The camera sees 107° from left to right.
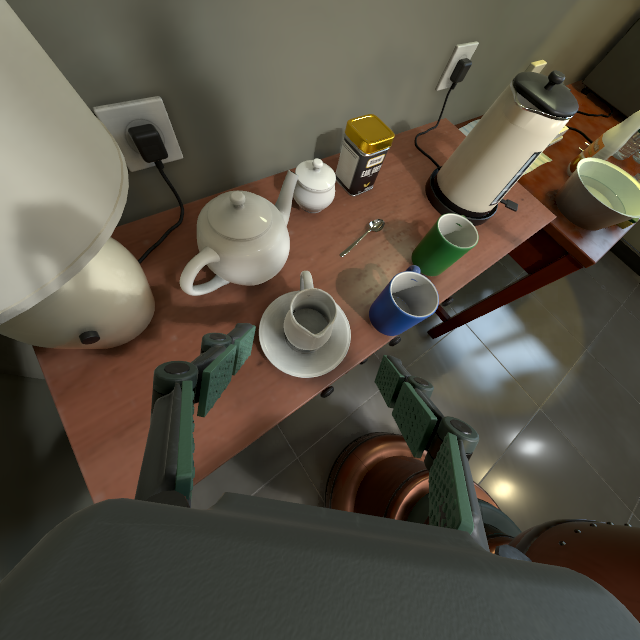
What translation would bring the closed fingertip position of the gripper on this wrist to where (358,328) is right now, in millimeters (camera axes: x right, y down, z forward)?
(71, -15, 258)

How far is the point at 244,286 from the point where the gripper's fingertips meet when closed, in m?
0.298

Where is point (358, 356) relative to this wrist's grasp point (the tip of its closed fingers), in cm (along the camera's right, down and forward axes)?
(6.8, 3.2, 23.9)

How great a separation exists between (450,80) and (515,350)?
4.641 ft

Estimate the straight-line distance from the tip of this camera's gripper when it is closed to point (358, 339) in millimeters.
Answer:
260

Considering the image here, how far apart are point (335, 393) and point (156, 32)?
3.797 ft

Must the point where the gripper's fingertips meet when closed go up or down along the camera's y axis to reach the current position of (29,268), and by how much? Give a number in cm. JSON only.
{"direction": "up", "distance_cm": 6.1}

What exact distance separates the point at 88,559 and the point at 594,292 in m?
2.638

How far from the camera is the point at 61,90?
14.9cm

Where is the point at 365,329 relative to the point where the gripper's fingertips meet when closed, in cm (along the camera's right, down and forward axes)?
(8.4, -1.3, 25.9)

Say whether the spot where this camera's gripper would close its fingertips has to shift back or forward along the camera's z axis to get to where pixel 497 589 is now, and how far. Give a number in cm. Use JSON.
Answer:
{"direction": "back", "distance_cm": 13.2}

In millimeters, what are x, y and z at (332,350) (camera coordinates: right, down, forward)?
(20, 50, 389)

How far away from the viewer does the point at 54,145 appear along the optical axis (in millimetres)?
139

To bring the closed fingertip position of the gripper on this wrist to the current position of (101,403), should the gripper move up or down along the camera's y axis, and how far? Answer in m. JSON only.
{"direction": "down", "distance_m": 0.083}

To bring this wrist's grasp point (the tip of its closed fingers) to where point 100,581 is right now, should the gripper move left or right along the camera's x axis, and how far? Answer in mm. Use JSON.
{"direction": "left", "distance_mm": 23}

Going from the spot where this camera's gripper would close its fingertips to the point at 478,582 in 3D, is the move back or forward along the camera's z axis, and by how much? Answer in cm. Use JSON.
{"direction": "back", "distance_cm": 13.1}

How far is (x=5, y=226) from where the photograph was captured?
4.96 inches

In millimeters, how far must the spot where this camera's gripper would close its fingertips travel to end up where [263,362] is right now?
230

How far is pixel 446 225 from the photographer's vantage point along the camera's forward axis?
1.501 feet

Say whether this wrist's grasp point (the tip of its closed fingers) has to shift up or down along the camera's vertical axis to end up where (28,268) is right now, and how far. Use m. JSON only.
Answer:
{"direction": "up", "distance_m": 0.061}
